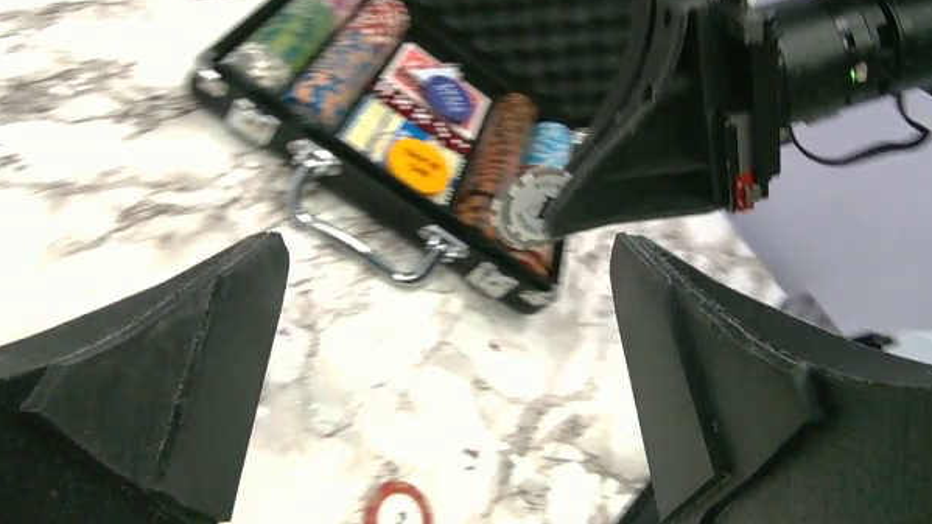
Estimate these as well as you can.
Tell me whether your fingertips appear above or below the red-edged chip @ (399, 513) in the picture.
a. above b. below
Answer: a.
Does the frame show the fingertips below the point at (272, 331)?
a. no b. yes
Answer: a.
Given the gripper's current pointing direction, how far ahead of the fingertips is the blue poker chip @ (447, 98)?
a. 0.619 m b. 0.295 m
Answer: b.
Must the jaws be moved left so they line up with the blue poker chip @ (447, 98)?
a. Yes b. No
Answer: a.
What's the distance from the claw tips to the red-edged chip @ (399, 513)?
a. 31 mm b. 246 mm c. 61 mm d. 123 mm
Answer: b.
